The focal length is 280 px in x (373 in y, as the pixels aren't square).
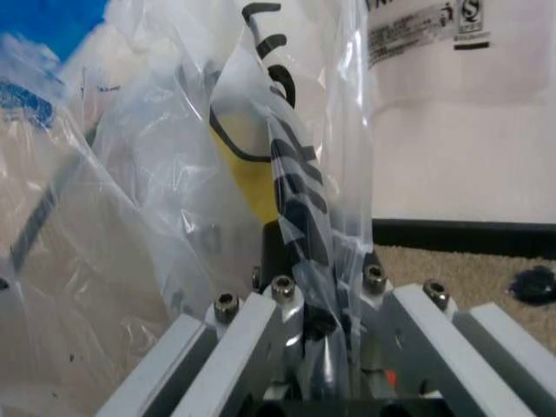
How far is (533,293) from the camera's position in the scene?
0.39m

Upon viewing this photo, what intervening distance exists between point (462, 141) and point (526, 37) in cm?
13.0

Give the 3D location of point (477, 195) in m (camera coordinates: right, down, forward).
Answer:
(0.298, -0.016, 0.411)

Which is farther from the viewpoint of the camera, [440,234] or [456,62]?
[440,234]

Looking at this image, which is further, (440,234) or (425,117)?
(440,234)

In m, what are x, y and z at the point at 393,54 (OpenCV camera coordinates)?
(0.155, -0.152, 0.365)

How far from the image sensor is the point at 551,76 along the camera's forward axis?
0.26 m

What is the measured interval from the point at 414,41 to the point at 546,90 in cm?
13.5

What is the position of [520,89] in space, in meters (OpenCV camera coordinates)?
(0.250, -0.091, 0.283)

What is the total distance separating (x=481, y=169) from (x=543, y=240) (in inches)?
4.56

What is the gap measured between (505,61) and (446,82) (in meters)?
0.06

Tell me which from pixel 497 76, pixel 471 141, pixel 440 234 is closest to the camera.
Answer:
pixel 497 76

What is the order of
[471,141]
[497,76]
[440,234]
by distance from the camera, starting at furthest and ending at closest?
[440,234]
[471,141]
[497,76]

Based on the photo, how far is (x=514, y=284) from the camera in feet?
1.32

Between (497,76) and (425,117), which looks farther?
(425,117)

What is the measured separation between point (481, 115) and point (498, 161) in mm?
57

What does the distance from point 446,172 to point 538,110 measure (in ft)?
0.37

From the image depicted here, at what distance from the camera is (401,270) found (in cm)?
50.3

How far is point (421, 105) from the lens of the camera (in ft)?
1.26

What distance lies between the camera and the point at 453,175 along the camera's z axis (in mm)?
413

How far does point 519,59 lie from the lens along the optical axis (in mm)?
273

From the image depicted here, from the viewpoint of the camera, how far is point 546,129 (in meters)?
0.33

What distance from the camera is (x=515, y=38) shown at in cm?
27.0
